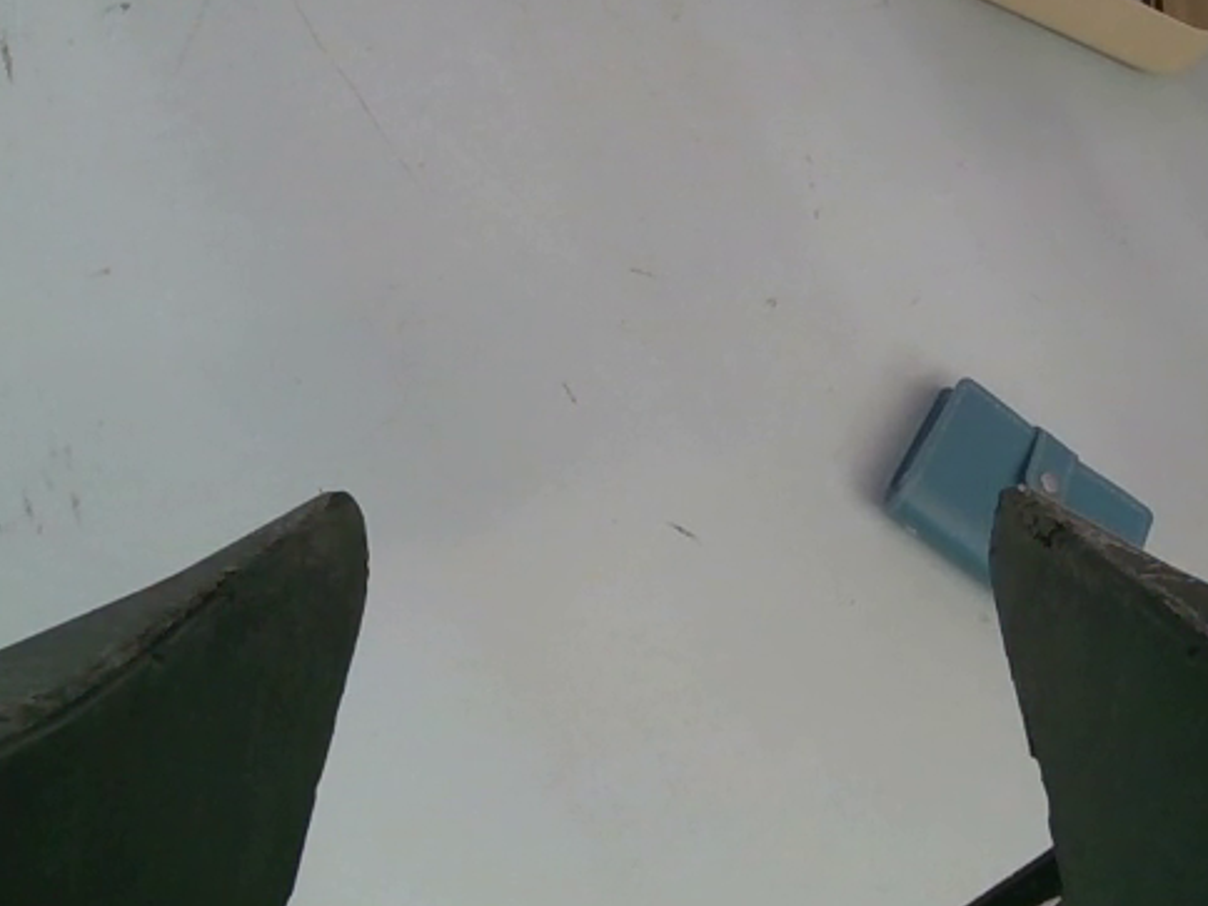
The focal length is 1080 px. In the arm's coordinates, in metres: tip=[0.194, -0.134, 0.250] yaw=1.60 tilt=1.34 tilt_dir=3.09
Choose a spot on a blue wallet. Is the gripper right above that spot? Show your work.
Blue wallet: pixel (979, 453)
Where the gripper would land: (456, 735)
Offset right in the image ≈ 0.204 m
Offset up in the image ≈ 0.117 m
Image right, in the arm's axes = (cos(yaw), sin(yaw)) = (cos(1.60), sin(1.60)) = (-0.029, 1.000)
Image up, in the arm's axes = (-sin(yaw), cos(yaw)) = (-1.000, -0.029)
Move = offset right × image right + offset up × image up = 0.204 × (-0.029, 1.000) + 0.117 × (-1.000, -0.029) = (-0.123, 0.201) m
Target = tip + move = (0.194, -0.134) + (-0.123, 0.201) = (0.071, 0.067) m
Length of the move = √((-0.123)² + 0.201²) = 0.236 m
Lined up (within 0.02 m)? 0.236 ≥ 0.02, so no
